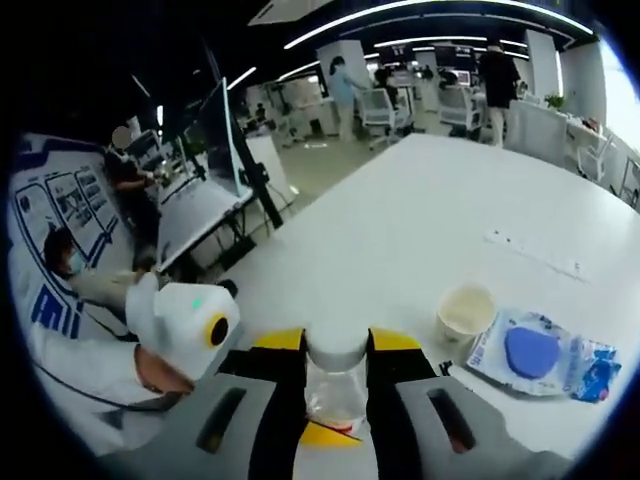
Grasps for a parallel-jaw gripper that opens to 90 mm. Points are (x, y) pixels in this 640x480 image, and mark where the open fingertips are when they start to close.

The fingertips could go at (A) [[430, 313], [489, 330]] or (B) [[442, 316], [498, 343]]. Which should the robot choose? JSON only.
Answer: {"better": "A", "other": "finger_hits_object"}

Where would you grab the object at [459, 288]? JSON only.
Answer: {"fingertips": [[435, 304], [489, 335]]}

